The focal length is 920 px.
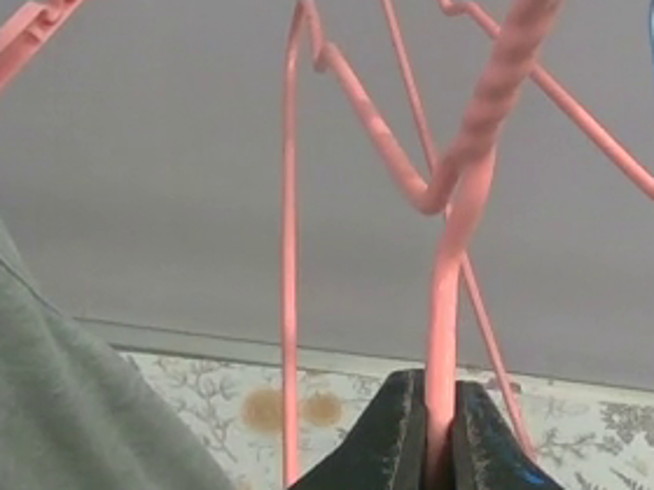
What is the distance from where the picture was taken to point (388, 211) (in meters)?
0.633

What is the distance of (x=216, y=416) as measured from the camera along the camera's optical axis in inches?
27.38

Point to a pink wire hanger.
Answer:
(524, 45)

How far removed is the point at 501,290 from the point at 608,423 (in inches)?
5.99

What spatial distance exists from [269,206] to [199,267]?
88 mm

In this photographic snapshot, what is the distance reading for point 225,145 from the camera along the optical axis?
60.3 cm

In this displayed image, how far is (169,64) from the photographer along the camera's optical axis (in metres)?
0.557

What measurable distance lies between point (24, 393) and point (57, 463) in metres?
0.048

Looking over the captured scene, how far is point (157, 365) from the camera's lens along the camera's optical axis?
0.720 m

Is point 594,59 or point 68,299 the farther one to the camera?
point 68,299

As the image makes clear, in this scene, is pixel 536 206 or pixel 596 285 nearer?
pixel 536 206

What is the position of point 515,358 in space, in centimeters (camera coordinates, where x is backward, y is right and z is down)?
(-74.8, 15.7, 9.4)

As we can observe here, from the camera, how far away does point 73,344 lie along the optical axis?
0.384 meters

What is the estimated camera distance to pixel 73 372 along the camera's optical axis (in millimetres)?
388

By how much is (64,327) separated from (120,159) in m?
0.257

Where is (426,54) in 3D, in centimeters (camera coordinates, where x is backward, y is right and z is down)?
(-53.5, 5.9, -11.0)

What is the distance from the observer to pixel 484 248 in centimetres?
65.3
